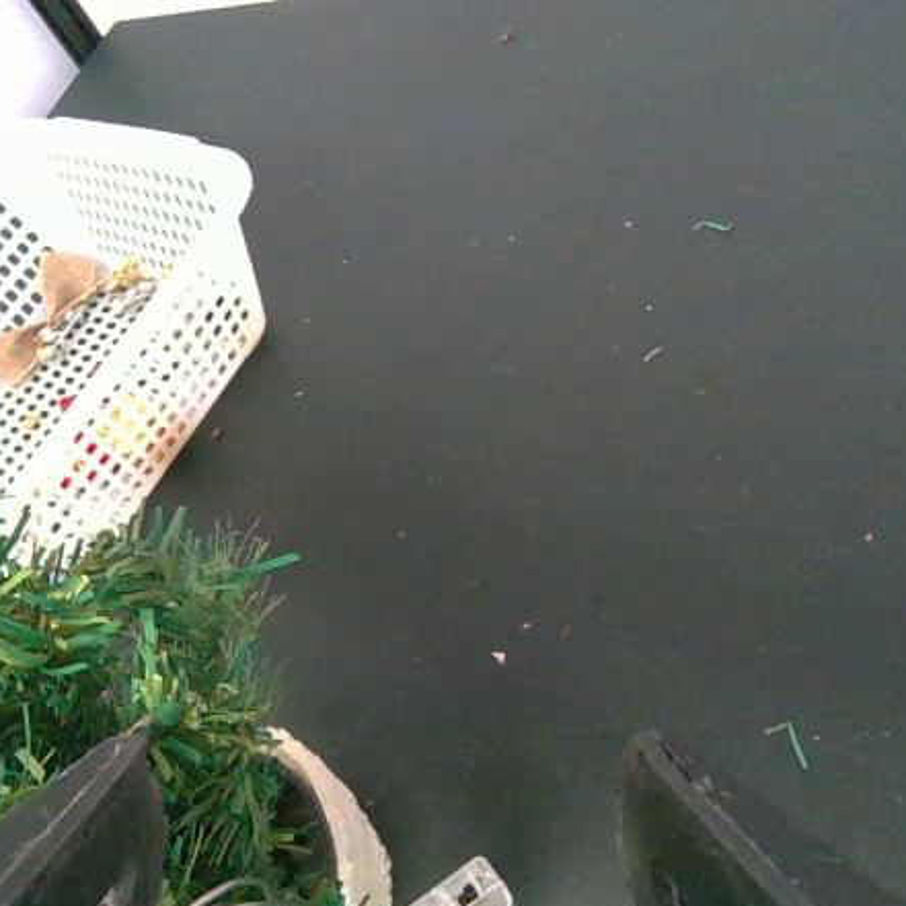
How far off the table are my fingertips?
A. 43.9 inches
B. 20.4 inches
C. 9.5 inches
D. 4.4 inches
C.

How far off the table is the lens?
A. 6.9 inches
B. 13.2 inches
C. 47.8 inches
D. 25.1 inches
B.

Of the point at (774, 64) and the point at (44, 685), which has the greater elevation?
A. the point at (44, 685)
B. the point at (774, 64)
A.

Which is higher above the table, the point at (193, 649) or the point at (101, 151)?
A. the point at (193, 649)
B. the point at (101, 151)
A.

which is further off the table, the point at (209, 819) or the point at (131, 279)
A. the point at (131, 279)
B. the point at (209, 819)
B.

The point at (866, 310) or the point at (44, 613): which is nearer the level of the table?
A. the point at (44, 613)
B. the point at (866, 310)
B.

